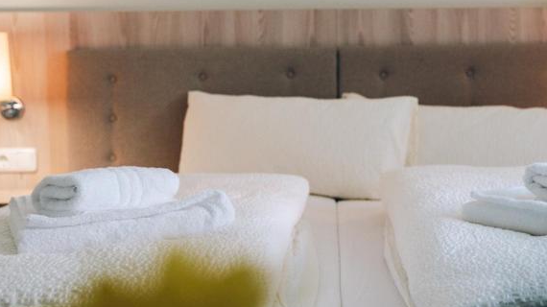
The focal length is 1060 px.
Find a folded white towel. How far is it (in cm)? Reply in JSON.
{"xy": [117, 224], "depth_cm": 261.4}
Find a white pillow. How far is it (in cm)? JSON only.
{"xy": [496, 134], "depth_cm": 359.3}
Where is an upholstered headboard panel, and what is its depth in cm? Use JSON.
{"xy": [161, 82], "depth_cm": 388.4}
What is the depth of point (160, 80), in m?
3.89
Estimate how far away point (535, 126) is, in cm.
359.5
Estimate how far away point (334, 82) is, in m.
3.92
